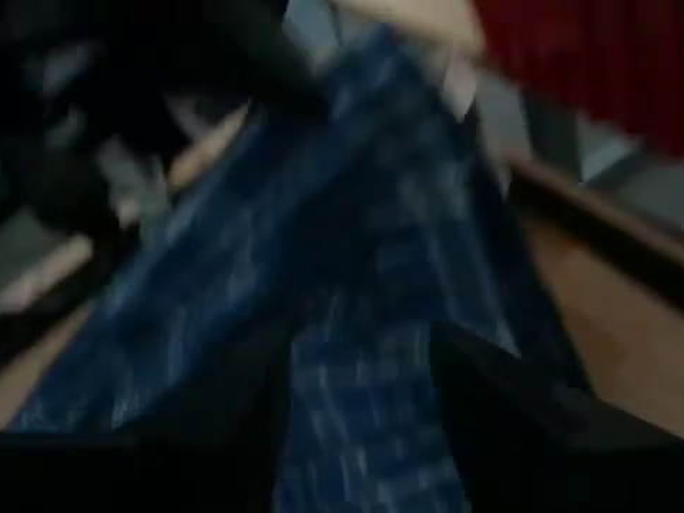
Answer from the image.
nearer the camera, the spot at [281, 421] or the spot at [587, 114] = spot at [281, 421]
real distance the spot at [600, 375] to the spot at [569, 70] (meters) = 0.219
front-most of the spot at [624, 100], the spot at [641, 449] = spot at [641, 449]
the spot at [569, 70] depth estimate (meters) = 0.348
depth reading for the spot at [600, 375] (meters) = 0.280
depth at the spot at [502, 389] (meters) = 0.074
the spot at [502, 389] → the spot at [641, 449] length (meters) = 0.027
